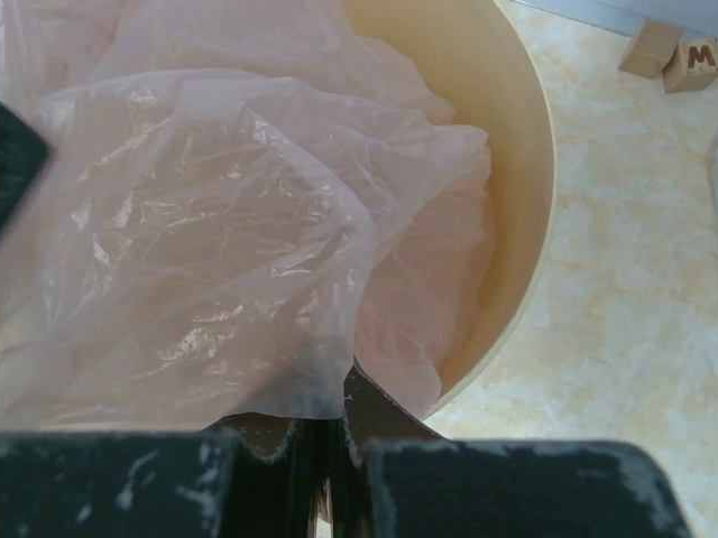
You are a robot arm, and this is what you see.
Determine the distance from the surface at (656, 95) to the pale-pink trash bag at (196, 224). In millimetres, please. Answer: 433 mm
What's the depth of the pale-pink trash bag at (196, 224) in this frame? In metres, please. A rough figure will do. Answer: 0.14 m
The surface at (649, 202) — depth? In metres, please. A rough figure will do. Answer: 0.41 m
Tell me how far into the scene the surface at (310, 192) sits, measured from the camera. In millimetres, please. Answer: 145 mm
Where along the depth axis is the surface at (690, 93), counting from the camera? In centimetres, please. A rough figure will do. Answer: 42 cm
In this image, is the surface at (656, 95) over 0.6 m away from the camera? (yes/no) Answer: No
